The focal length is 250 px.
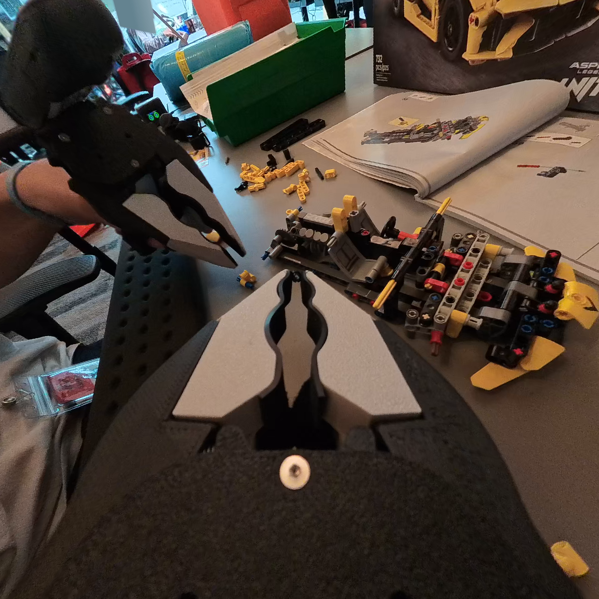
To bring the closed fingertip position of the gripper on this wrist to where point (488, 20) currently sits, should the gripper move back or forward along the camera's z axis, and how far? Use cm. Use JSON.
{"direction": "forward", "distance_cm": 15.2}

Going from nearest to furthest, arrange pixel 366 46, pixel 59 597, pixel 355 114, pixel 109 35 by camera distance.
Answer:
pixel 59 597 < pixel 109 35 < pixel 355 114 < pixel 366 46

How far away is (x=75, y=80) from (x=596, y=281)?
1.132 feet

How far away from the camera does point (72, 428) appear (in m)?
0.264

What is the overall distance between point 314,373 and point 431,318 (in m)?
0.117

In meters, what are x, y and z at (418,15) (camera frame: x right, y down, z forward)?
(0.174, -0.415, 0.367)

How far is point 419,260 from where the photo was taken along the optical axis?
0.185 m

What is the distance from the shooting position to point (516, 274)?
16.1 cm

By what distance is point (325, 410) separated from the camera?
72 mm

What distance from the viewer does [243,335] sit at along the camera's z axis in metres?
0.089

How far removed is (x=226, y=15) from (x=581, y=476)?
1583mm

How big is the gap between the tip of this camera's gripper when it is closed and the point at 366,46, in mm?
869

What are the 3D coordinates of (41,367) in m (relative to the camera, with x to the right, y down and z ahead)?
(-0.317, 0.084, 0.308)

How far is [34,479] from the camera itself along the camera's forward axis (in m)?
0.214

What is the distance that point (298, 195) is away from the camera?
329 mm

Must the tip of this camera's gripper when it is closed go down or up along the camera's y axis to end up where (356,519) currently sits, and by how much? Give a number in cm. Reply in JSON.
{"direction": "down", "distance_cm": 5.3}

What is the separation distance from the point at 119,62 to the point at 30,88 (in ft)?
10.516

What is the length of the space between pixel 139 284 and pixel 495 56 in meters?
0.511

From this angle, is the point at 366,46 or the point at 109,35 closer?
the point at 109,35

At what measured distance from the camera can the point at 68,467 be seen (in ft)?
0.795

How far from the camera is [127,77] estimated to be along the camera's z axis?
2.260m

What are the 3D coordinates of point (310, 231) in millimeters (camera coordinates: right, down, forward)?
(9, -60, 221)

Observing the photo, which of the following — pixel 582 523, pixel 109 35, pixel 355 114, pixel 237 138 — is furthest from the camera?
pixel 237 138

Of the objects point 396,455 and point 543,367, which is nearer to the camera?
point 396,455

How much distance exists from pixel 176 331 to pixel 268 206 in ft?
0.681

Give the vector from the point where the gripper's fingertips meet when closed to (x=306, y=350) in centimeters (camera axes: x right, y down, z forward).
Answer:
(0.6, 5.6, 4.6)

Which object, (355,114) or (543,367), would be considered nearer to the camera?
(543,367)
